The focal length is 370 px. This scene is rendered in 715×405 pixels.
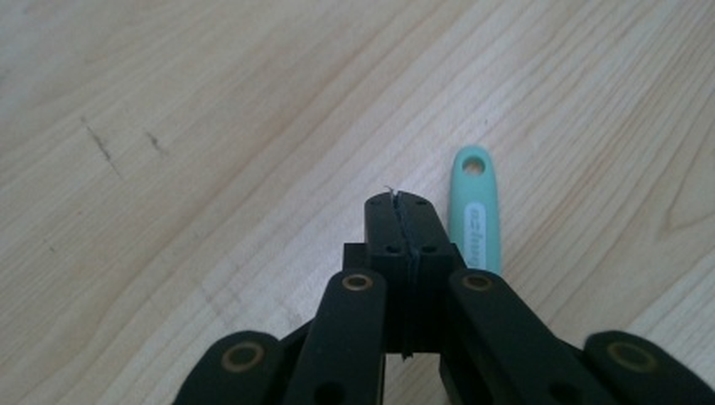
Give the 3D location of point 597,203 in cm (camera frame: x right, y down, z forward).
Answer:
(8.5, 0.0, 12.8)

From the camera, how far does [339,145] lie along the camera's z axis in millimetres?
147

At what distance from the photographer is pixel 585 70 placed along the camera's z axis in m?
0.14

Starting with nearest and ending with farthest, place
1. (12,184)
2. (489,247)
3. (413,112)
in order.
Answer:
(489,247), (413,112), (12,184)

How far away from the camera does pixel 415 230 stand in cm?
8.6

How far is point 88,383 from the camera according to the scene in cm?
13.8

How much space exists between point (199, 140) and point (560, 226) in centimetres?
14.6

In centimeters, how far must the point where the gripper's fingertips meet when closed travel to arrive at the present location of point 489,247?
3.6

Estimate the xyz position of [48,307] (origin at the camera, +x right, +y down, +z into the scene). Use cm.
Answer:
(-12.7, 4.3, 14.9)

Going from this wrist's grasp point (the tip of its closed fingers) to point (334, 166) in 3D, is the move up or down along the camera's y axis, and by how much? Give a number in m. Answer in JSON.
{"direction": "up", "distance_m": 0.022}

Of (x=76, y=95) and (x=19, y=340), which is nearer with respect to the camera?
(x=19, y=340)

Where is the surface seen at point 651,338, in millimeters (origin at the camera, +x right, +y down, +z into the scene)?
(94, 43, 116)

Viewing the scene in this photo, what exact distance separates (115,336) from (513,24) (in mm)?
201

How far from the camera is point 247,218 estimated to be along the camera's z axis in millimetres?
145

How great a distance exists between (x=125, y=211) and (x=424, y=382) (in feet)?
0.45

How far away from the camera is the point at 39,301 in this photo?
0.492 feet

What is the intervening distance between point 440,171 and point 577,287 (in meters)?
0.06

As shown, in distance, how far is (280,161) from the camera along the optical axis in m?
0.15

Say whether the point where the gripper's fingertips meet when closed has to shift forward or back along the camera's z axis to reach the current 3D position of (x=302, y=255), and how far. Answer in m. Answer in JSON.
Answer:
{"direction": "forward", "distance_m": 0.025}

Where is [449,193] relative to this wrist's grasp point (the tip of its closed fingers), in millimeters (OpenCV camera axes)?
(24, -11, 21)

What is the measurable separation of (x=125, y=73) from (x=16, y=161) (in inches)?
2.54

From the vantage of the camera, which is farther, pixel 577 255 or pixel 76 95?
pixel 76 95

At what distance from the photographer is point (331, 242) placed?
13.8cm

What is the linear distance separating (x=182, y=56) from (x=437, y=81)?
0.384 feet

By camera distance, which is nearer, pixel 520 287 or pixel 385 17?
pixel 520 287

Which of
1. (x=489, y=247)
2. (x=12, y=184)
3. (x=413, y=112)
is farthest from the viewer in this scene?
(x=12, y=184)

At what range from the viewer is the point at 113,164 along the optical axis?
0.526 ft
